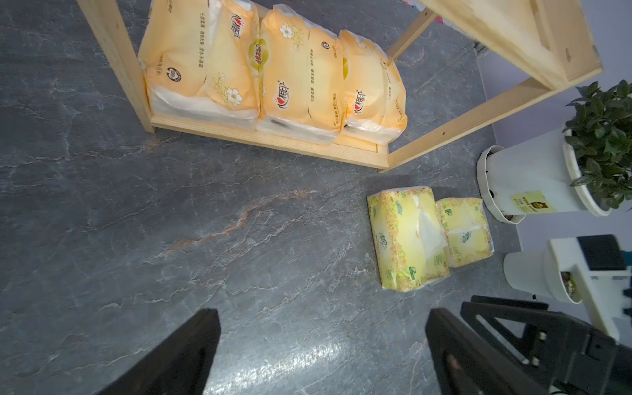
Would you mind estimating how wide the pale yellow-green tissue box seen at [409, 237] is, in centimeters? 10.0 centimeters.
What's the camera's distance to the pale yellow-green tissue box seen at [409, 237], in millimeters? 292 millimeters.
